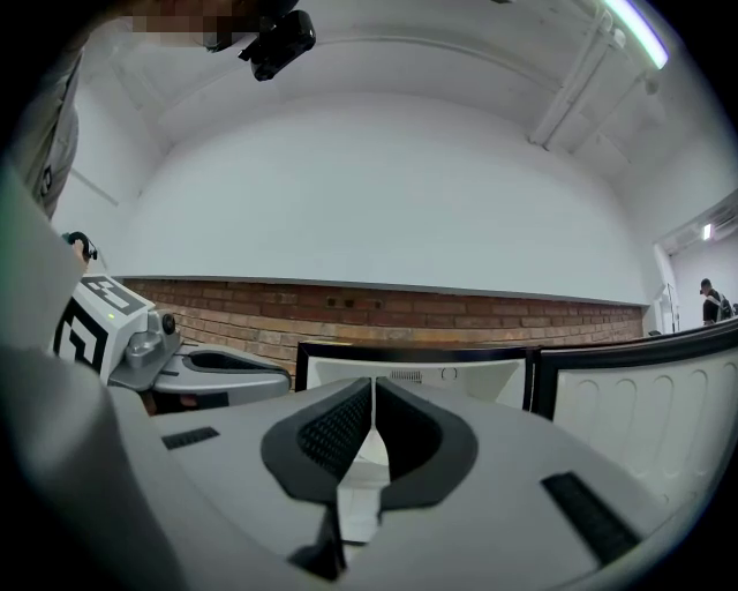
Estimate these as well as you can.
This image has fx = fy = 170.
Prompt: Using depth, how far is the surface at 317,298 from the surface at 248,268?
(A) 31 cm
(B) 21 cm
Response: A

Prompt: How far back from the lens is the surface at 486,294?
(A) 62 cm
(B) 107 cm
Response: A

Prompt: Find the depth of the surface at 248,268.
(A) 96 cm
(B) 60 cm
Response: B

